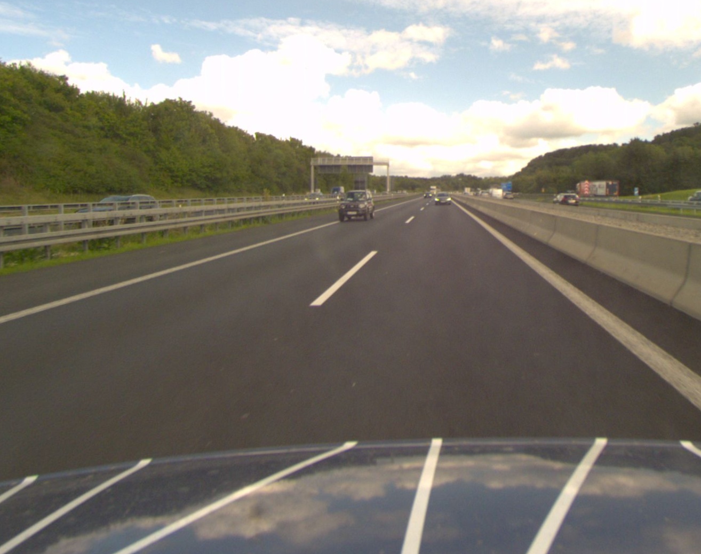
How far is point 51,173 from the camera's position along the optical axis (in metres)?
43.4

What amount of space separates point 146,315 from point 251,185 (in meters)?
77.3

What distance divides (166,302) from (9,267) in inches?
279

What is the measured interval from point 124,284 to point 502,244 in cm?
941

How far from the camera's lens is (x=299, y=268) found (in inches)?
440

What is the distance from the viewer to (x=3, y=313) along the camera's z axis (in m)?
8.48

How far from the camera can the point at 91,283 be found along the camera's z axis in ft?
35.6

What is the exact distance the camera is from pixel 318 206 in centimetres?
3798

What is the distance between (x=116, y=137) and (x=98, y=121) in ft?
11.5

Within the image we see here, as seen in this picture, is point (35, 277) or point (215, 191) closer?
point (35, 277)

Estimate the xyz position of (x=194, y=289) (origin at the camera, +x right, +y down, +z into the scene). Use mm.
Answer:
(-2653, 141, 9484)

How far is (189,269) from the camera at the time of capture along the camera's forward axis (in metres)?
12.0

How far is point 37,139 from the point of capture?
151ft

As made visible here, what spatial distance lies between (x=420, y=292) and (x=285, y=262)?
15.7 ft

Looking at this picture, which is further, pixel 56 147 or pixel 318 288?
pixel 56 147

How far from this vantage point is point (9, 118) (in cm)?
4113

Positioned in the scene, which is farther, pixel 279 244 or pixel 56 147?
pixel 56 147

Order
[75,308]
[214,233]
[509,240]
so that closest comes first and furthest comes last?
[75,308], [509,240], [214,233]

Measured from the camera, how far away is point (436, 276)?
9.39 m

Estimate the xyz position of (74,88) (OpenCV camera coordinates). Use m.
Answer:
(-27.88, -19.84, 53.82)

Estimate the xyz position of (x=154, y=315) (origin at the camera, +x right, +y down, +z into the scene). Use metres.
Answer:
(-2.66, 0.46, 7.67)

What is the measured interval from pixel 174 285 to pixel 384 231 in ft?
37.1

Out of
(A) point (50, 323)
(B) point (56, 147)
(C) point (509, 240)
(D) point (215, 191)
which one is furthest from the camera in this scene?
(D) point (215, 191)
